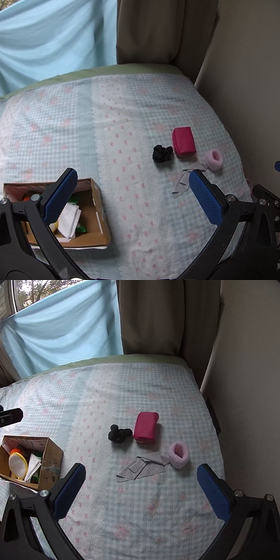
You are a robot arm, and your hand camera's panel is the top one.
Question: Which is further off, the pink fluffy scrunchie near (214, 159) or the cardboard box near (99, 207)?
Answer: The pink fluffy scrunchie is farther.

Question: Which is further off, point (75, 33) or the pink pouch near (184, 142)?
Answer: Point (75, 33) is farther.

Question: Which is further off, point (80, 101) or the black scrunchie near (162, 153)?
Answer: Point (80, 101) is farther.

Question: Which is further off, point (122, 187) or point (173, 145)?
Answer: Point (173, 145) is farther.

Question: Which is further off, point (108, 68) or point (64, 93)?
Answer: Point (108, 68) is farther.

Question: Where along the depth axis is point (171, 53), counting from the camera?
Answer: The depth is 26.3 inches.

